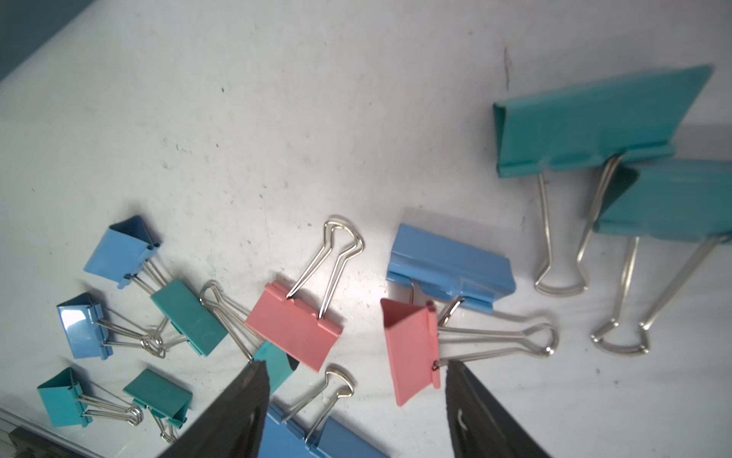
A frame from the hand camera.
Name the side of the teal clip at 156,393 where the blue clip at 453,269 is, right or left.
Right

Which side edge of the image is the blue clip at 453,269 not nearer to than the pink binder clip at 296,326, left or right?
Left

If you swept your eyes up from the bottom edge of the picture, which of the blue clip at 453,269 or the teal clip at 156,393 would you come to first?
The teal clip

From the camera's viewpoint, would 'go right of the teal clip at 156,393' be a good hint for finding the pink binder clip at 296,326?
Yes

